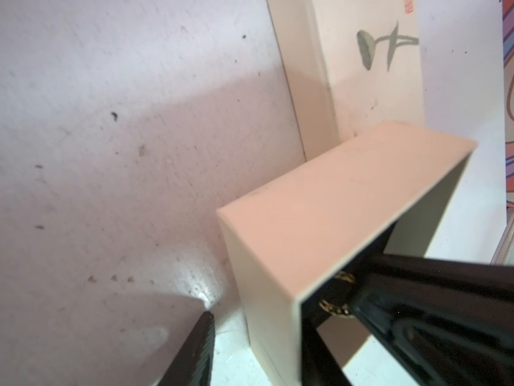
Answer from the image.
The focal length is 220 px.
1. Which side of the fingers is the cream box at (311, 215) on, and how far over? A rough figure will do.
2 centimetres to the right
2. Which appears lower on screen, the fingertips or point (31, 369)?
point (31, 369)
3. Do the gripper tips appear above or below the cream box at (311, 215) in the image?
below
